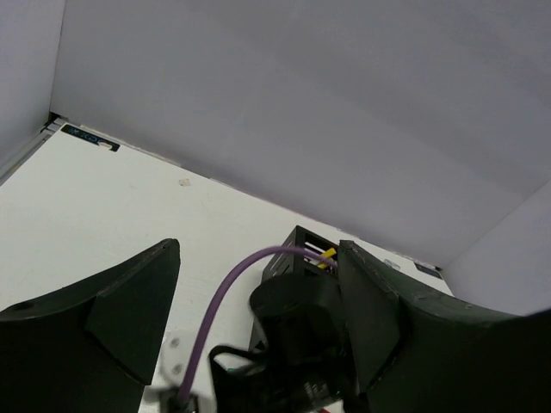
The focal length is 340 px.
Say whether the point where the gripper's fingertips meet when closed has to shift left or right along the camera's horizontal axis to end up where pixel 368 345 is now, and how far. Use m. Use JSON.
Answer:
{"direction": "right", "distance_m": 0.036}

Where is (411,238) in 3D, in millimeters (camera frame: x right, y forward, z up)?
(432, 1018, -88)

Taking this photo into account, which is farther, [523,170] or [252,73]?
[523,170]

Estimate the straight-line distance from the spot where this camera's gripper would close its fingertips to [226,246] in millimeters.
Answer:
521

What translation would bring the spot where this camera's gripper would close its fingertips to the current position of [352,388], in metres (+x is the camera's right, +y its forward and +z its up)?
(0.072, 0.117, -0.125)

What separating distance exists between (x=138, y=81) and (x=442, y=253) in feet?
3.24

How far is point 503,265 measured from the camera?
942 mm

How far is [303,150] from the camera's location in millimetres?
817

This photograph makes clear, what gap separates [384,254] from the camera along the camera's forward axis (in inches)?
37.99

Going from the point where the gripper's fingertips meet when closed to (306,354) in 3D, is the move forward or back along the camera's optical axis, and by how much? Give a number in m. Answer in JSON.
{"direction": "forward", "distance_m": 0.120}

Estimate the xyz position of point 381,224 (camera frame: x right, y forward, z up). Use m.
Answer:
(0.326, 0.976, -0.041)

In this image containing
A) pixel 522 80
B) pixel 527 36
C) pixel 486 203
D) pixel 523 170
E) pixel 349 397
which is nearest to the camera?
pixel 349 397

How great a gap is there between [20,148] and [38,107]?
0.10 m

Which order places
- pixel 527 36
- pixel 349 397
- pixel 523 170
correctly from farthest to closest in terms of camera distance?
pixel 523 170 > pixel 527 36 > pixel 349 397

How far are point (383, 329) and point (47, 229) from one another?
54.4cm

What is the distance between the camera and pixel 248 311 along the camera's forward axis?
56.8cm

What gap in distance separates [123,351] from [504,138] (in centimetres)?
98.2

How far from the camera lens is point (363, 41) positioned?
67.3cm

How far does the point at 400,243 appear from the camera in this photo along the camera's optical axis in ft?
3.37

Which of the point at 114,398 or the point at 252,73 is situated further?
the point at 252,73

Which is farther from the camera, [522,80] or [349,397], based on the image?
[522,80]

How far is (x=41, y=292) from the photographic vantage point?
42.7 centimetres

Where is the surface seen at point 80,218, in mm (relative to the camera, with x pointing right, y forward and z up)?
(-303, 539, -15)

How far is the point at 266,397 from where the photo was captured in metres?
0.28

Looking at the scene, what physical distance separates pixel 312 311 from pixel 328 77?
0.59m

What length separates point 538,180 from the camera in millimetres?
906

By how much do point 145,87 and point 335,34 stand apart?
1.319 feet
